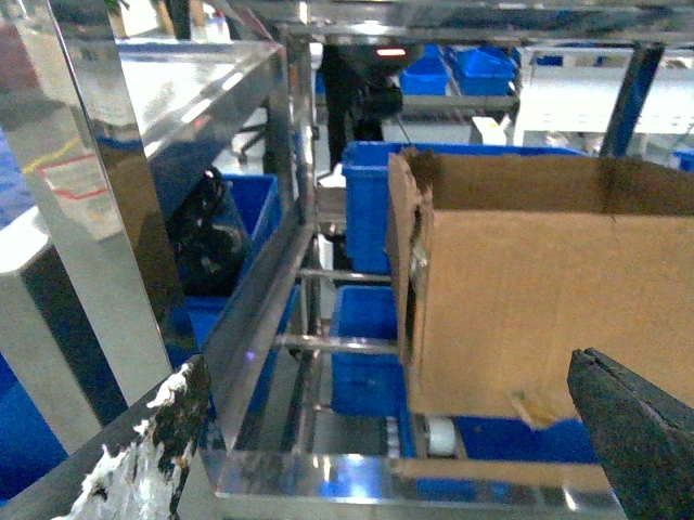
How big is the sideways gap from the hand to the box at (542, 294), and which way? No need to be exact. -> 13 cm to the right
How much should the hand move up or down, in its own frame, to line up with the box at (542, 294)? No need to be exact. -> 11 cm down
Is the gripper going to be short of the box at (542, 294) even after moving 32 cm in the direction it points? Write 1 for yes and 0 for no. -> 0
